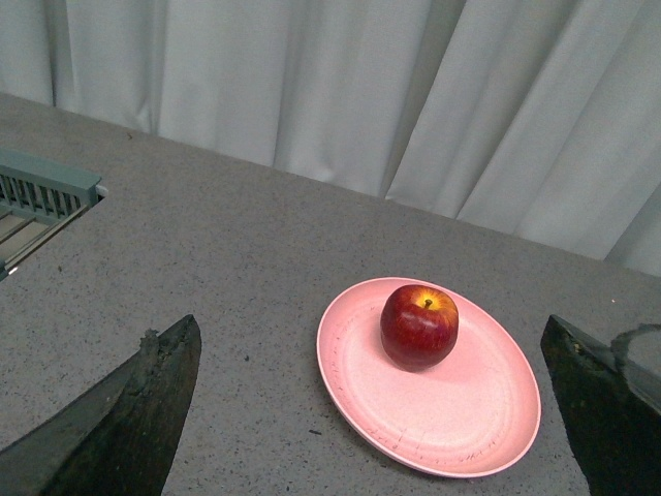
(1) Which is closer: the apple, the grey-green slotted fixture?
Solution: The apple
(2) Is the breadth of the apple smaller than 4 in? True or false?
Solution: True
(3) Depth to the plate, please.
Solution: 15 in
